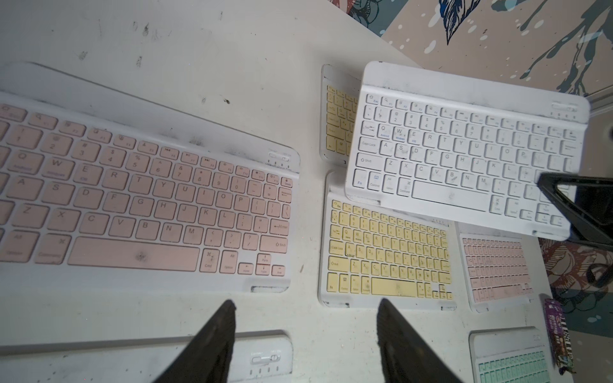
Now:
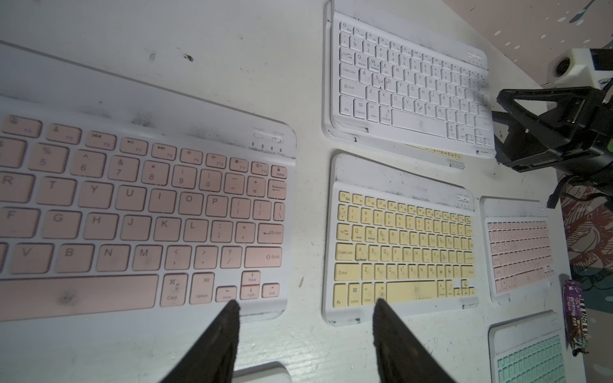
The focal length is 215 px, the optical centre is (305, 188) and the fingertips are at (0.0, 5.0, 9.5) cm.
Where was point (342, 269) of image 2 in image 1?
[334, 261]
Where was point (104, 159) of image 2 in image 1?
[171, 165]
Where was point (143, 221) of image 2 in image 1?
[192, 209]
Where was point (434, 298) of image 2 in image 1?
[414, 297]
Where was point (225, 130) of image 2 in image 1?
[250, 150]
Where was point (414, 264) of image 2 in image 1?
[395, 265]
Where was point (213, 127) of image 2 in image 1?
[242, 148]
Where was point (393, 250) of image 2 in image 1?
[377, 251]
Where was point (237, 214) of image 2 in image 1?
[256, 211]
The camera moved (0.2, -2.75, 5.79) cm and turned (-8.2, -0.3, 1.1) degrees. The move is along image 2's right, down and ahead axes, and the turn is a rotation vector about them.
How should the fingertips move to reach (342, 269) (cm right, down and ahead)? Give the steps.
Match in image 1: (334, 261)
Lens distortion: small
Corrected for the turn = (334, 261) rotated by (8.2, 0.3, -1.1) degrees = (335, 228)
Parallax in y = 228 − 269 = -41 px
Pixels from centre = 228 − 188 = 40 px
Depth = (focal length × move down − pixels from centre × move ahead) ÷ parallax = (215 × (-2.75) − 40 × 5.79) ÷ (-41) = (-591.25 − 231.6) ÷ (-41) = -822.85 ÷ (-41) = 20.1 cm
Right of the camera ≈ 3.5 cm
Down from the camera ≈ 7.2 cm
From the fingertips = (right, down, depth) − fingertips = (3.5, 7.2, 20.1) − (0.0, 5.0, 9.5) = (3.5, 2.2, 10.6) cm
Between the fingers? no
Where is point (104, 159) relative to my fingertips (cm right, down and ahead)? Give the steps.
Match in image 1: (171, 165)
Lens distortion: small
Corrected for the turn = (171, 165) rotated by (8.2, 0.3, -1.1) degrees = (168, 136)
Parallax in x = 168 − 104 = 64 px
Pixels from centre = 168 − 305 = -137 px
Depth = (focal length × move right − pixels from centre × move ahead) ÷ parallax = (215 × 0.2 − (-137) × 5.79) ÷ 64 = (43 − (-793.23)) ÷ 64 = 836.23 ÷ 64 = 13.1 cm
Right of the camera = (x − centre x) × depth ÷ focal length = (104 − 305) × 13.1 ÷ 215 = -12.2 cm
Down from the camera = (y − centre y) × depth ÷ focal length = (159 − 188) × 13.1 ÷ 215 = -1.8 cm
From the fingertips = (right, down, depth) − fingertips = (-12.2, -1.8, 13.1) − (0.0, 5.0, 9.5) = (-12.2, -6.8, 3.6) cm
Between the fingers? no
